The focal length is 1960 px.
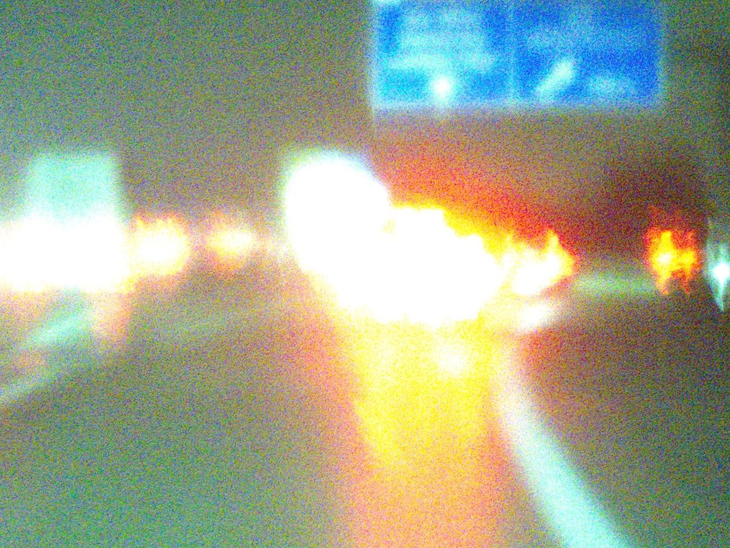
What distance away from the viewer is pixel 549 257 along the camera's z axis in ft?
203

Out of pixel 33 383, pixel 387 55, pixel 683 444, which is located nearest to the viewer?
pixel 683 444

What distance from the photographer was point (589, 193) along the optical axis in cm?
5511

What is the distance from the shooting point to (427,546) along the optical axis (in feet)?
32.0

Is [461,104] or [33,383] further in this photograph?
[461,104]

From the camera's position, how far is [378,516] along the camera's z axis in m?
10.9

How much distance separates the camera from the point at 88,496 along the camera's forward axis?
11.7 metres

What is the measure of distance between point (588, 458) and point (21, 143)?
42304mm

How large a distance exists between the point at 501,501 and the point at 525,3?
4422cm

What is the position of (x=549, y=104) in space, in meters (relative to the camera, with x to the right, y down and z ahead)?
(5.17, -4.70, 54.97)

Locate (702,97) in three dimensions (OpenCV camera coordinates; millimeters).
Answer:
(9369, -4856, 54723)

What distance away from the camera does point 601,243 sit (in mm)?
55079

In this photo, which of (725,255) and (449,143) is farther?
(449,143)

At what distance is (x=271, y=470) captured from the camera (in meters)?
12.9

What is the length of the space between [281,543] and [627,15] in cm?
4635

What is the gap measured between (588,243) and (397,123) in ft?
20.7

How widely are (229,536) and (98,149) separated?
4507 centimetres

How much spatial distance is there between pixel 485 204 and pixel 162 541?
4571 cm

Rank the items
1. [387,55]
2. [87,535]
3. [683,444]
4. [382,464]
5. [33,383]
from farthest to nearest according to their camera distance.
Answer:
1. [387,55]
2. [33,383]
3. [683,444]
4. [382,464]
5. [87,535]

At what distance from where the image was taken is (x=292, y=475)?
1288cm

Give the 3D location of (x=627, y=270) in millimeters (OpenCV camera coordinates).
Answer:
(7339, -109, 55103)

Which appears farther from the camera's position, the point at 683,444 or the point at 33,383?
the point at 33,383

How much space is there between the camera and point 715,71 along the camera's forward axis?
54.6m
